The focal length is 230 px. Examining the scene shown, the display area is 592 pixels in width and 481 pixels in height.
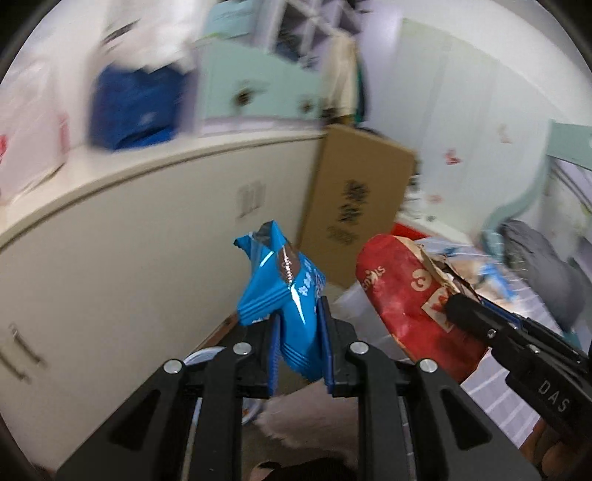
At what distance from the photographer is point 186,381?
60mm

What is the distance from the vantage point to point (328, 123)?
1.168m

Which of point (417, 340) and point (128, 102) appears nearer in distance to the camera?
point (417, 340)

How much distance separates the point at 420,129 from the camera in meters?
1.288

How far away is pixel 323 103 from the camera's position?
1.011 metres

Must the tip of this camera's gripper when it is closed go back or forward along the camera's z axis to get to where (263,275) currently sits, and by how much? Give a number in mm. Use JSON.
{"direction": "back", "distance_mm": 24}

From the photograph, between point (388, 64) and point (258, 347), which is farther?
point (388, 64)

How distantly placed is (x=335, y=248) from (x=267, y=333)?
1.153 m

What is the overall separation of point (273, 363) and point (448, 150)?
1.768 m

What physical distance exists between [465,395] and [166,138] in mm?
659

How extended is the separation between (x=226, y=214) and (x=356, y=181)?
0.641 meters

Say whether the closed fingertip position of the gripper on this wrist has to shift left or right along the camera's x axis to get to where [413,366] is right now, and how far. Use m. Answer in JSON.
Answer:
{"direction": "right", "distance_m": 0.041}

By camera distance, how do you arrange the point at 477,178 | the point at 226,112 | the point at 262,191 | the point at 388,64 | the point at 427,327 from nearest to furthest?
the point at 427,327
the point at 226,112
the point at 262,191
the point at 388,64
the point at 477,178

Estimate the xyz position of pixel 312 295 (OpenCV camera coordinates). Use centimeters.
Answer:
(0.7, 2.3, 10.7)

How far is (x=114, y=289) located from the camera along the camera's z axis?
35.6cm

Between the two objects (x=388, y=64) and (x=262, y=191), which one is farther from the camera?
(x=388, y=64)

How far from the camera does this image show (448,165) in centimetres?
131.1

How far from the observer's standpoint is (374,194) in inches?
39.25

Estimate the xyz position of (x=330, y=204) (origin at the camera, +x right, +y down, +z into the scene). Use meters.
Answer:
(0.163, -0.211, 1.122)

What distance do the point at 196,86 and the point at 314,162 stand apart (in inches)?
28.18

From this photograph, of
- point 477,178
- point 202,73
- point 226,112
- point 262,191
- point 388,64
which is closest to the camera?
point 202,73

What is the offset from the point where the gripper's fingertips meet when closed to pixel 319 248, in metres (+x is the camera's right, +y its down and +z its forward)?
(0.122, -0.028, 1.137)

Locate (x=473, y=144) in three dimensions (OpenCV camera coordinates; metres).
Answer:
(1.257, -0.731, 1.135)

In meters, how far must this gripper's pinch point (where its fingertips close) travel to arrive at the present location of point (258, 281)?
0.036

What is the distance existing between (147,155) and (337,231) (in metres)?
0.967

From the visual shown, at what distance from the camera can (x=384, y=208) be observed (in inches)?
39.66

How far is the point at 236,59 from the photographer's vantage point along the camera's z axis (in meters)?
0.464
